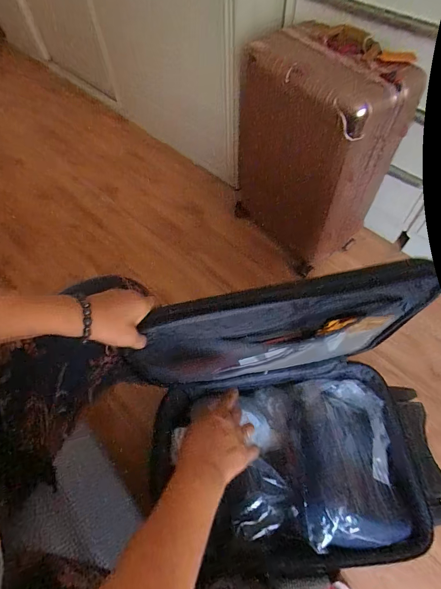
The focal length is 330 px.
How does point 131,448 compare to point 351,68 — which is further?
point 131,448

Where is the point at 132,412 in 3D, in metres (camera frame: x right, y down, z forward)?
(-0.237, 0.319, 0.890)

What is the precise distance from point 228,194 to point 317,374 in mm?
842

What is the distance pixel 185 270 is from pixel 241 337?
2.327 feet

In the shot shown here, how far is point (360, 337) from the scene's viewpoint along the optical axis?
659 millimetres

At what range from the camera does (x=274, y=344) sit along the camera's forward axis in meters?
0.594

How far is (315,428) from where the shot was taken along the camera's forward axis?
665mm

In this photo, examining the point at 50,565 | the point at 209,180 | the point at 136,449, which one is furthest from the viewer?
the point at 209,180

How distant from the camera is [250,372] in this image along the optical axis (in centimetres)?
69.7

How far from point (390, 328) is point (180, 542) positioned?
53.0 centimetres

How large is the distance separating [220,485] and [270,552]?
0.378 metres

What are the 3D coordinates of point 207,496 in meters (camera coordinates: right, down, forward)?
(-0.013, 0.205, 0.334)

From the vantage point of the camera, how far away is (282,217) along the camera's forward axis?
40.45 inches

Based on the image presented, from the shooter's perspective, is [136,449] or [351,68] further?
[136,449]

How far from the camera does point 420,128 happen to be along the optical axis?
79.0 cm

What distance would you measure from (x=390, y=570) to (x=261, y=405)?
1.463 ft

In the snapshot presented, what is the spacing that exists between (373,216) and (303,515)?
2.878ft

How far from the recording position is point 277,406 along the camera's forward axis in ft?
2.461

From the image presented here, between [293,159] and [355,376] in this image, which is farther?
[293,159]

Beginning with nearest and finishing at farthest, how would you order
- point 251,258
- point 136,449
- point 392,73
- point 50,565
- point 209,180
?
point 50,565 → point 392,73 → point 136,449 → point 251,258 → point 209,180

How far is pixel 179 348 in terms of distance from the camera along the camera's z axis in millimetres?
534

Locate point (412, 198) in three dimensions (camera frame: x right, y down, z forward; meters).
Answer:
(0.566, -0.284, 0.967)

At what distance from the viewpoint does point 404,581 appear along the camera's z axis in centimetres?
70.9
